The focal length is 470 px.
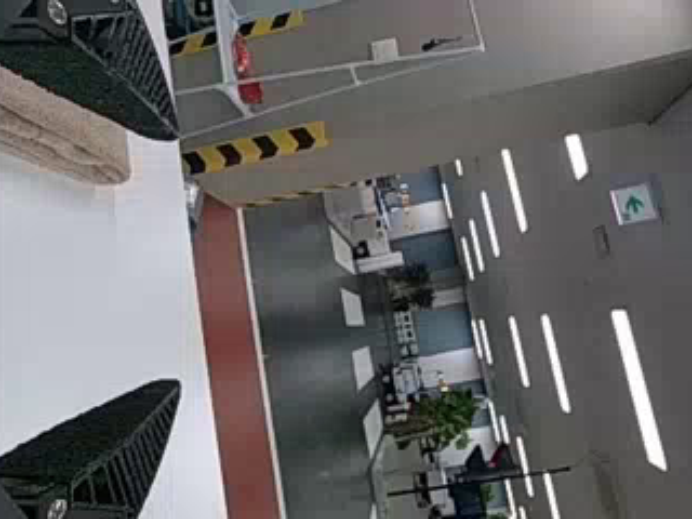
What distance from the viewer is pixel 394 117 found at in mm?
2224

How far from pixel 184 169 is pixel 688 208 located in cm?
277.9

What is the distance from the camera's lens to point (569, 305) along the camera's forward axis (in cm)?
501.6

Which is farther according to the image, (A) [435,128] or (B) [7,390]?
(A) [435,128]

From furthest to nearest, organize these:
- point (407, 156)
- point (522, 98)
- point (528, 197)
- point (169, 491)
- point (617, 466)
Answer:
1. point (528, 197)
2. point (617, 466)
3. point (407, 156)
4. point (522, 98)
5. point (169, 491)

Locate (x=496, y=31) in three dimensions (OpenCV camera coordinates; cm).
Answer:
(71.3, -108.2, 217.9)

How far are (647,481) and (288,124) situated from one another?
4023 mm

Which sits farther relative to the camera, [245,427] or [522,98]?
[245,427]

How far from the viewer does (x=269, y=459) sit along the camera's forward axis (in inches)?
118.78

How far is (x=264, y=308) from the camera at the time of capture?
3534 mm

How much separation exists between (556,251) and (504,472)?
2.98 m

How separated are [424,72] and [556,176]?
3010 mm

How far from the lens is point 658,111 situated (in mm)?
2608

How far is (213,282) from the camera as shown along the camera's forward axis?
2770mm

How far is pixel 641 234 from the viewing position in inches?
124.65

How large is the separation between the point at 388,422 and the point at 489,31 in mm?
7459

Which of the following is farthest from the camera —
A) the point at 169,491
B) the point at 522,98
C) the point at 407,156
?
the point at 407,156

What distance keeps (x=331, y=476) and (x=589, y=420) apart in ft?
9.55

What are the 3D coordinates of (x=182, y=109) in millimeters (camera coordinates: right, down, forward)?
(-816, -755, 2381)

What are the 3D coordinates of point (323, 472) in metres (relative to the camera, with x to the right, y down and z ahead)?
(-0.194, 1.864, 4.114)

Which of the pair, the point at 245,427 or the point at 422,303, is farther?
the point at 422,303

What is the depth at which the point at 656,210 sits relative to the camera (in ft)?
9.20

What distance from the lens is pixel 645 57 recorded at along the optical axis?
2039 mm
